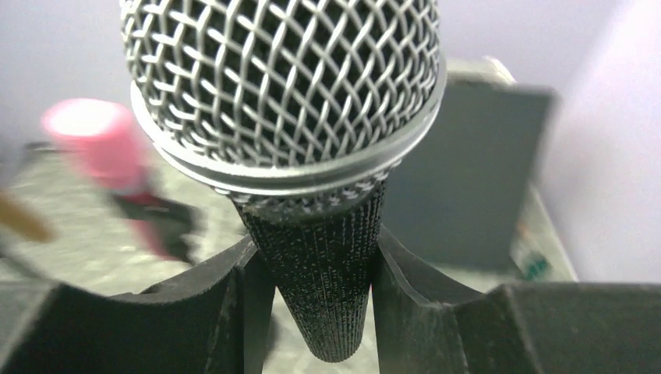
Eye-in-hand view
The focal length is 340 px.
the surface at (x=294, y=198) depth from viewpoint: 2.6 in
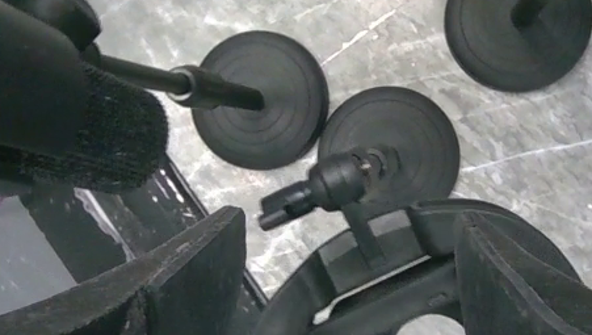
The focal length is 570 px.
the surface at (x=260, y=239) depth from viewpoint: 18.5 in
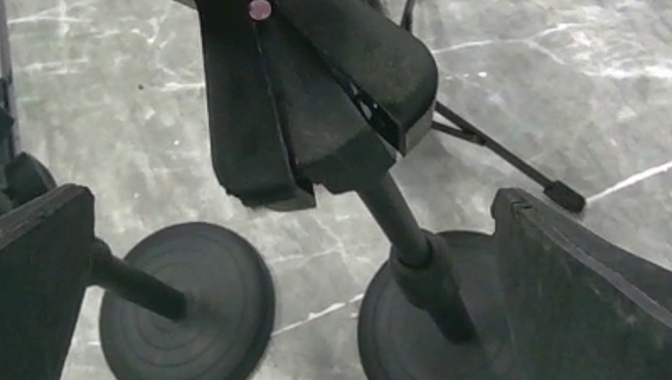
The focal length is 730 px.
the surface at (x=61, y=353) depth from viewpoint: 5.4 in
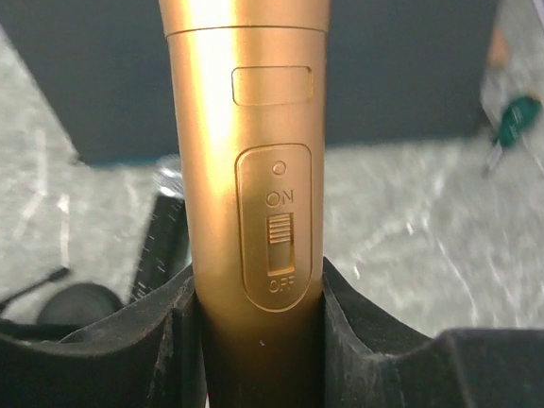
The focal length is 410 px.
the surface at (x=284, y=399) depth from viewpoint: 4.1 in
